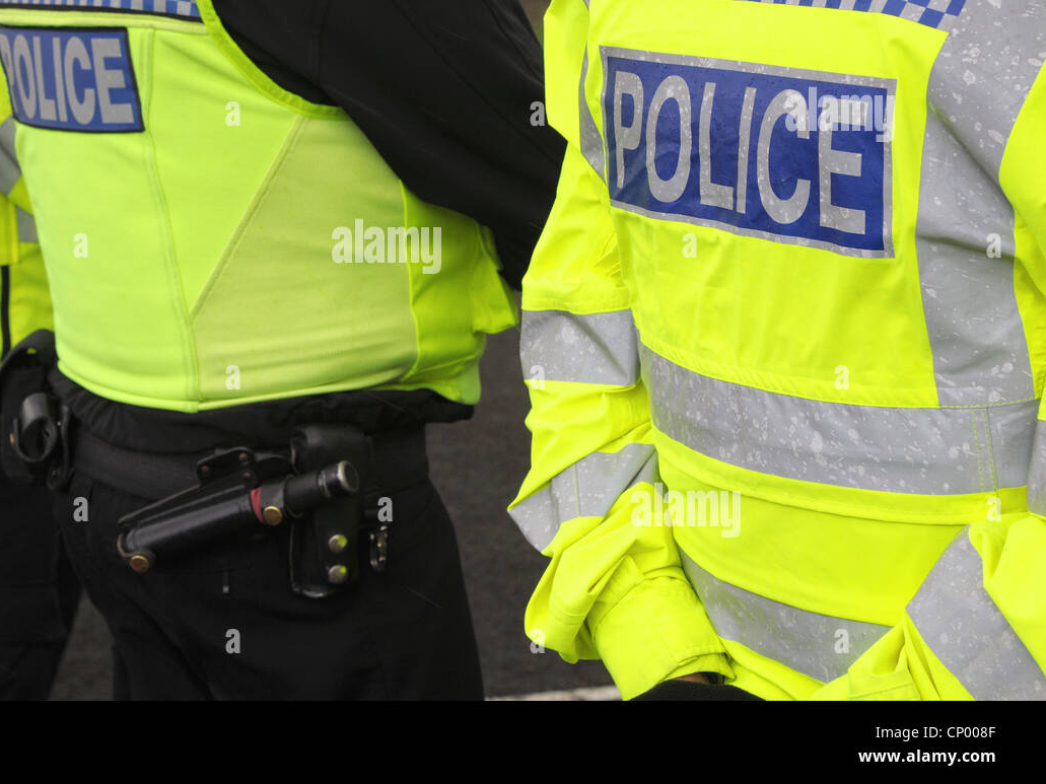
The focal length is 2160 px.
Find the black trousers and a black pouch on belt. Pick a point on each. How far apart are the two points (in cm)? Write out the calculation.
Black trousers: pixel (262, 612), depth ≈ 209.1 cm
Black pouch on belt: pixel (333, 517), depth ≈ 204.3 cm
Offset across the image ≈ 11.9 cm
Depth offset = 209.1 - 204.3 = 4.8 cm
Distance = √(offset across the image² + depth offset²) = √(11.9² + 4.8²) = 12.8 cm
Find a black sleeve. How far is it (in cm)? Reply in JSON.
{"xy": [403, 26], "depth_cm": 197.3}
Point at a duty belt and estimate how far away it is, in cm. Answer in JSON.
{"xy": [266, 499], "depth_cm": 203.5}
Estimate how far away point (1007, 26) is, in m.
1.418
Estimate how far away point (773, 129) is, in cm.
152.9
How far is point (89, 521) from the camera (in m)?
2.176
